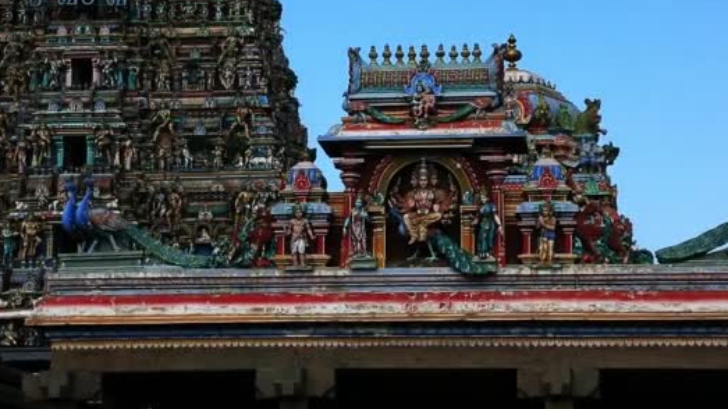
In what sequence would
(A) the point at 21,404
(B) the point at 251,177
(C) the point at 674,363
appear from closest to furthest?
(C) the point at 674,363 → (A) the point at 21,404 → (B) the point at 251,177

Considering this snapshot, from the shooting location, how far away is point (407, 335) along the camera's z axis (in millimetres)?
28699

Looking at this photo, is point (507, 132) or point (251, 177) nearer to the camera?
point (507, 132)

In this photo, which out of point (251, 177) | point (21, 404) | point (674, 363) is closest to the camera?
point (674, 363)

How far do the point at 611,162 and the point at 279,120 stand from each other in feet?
66.9

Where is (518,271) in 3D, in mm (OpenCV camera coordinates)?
(2358, 1030, 28869)

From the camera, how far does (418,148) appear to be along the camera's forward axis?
3028 centimetres

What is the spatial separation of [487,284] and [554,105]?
57.9 feet

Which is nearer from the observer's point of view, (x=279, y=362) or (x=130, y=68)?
(x=279, y=362)

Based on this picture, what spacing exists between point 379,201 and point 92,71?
31279 mm

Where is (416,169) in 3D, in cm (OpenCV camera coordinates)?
(85, -57, 3030)

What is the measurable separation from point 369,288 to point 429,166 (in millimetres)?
2463

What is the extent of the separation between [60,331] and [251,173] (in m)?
29.0

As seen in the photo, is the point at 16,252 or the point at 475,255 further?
the point at 16,252

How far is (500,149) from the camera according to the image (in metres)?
30.1

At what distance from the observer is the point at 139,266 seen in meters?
29.9

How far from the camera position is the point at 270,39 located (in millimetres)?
62936

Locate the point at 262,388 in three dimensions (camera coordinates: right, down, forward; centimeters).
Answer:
(-154, 279, 2861)

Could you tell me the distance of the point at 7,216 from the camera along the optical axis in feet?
192

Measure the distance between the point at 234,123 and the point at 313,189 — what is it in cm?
2907

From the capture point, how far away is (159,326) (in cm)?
2908

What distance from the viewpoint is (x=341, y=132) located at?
99.6 ft

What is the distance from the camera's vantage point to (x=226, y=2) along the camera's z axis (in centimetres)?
6052
